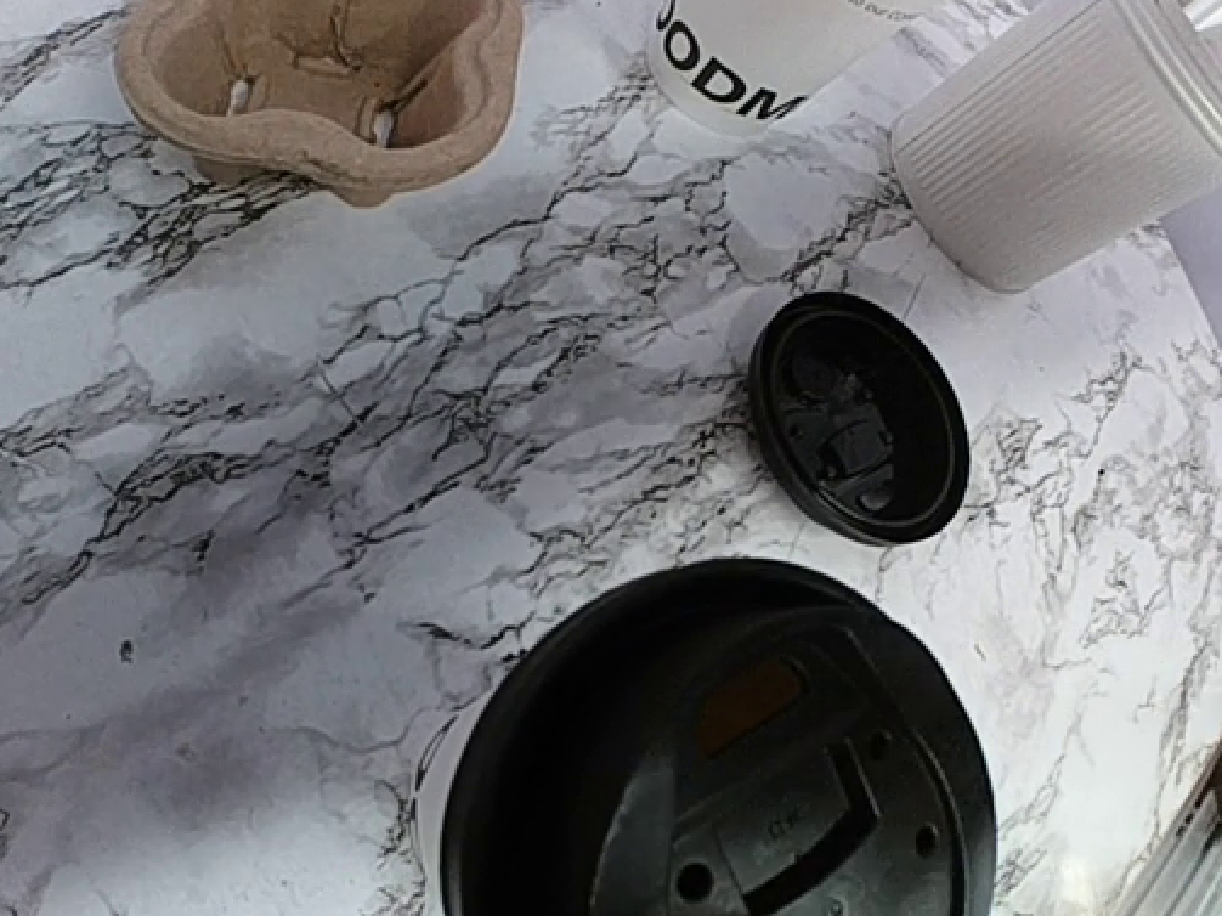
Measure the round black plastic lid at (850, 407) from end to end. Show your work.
Physical size ~ 8.7 cm
Edge pixels: (797, 302), (916, 539)
Apparent size = sqrt((916 - 797)**2 + (539 - 302)**2) = 265 px
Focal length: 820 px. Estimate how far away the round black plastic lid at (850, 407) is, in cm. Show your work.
Distance = focal length * physical size / apparent size = 820 * 8.7 / 265 = 26.9 cm
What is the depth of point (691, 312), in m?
0.262
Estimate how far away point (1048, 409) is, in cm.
34.3
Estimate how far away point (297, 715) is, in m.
0.186
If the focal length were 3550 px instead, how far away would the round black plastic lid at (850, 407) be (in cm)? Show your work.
Distance = focal length * physical size / apparent size = 3550 * 8.7 / 265 = 116.5 cm
